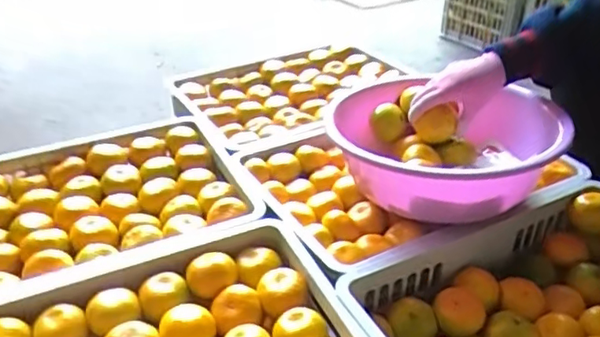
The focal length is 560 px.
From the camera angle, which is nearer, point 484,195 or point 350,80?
point 484,195

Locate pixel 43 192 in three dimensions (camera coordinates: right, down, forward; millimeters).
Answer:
(-432, 40, 951)

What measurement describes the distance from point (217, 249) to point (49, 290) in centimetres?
22.7

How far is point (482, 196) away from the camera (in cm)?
77.5

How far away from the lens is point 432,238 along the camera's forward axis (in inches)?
31.38

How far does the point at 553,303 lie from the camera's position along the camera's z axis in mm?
810

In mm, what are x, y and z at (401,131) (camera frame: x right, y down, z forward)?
(180, -66, 1001)

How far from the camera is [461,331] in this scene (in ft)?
2.496

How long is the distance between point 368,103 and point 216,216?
32.5 cm

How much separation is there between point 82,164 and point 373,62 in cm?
86.3

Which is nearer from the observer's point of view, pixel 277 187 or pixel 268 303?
pixel 268 303

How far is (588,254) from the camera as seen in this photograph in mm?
886

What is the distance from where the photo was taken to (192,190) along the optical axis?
957 mm

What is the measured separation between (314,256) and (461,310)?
21.6 cm

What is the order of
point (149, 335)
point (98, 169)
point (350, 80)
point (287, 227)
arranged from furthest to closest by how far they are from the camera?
point (350, 80), point (98, 169), point (287, 227), point (149, 335)

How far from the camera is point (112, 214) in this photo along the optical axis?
0.893m

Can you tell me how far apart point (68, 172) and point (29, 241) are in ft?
0.569

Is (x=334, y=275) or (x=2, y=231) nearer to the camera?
(x=334, y=275)

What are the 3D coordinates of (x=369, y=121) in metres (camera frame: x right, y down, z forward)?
(0.122, -0.082, 0.984)

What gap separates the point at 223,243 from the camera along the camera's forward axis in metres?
0.814

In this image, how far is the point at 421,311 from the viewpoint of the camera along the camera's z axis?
0.767m

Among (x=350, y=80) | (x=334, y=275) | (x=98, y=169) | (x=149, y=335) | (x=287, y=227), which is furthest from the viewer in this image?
(x=350, y=80)

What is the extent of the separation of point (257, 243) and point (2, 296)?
336 millimetres
